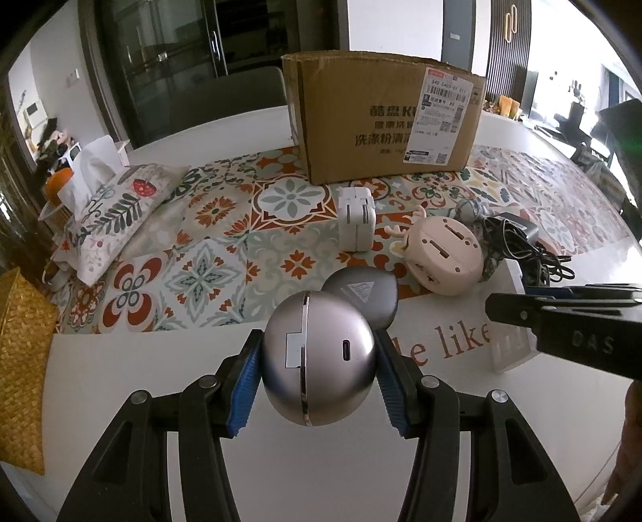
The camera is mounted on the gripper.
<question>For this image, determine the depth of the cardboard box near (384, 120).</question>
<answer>22.4 cm</answer>
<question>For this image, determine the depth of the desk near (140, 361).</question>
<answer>16.5 cm</answer>
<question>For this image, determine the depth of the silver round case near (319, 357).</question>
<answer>9.4 cm</answer>
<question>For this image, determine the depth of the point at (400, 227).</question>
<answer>23.6 cm</answer>
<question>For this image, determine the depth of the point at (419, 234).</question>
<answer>18.0 cm</answer>
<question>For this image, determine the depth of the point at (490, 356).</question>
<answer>15.1 cm</answer>
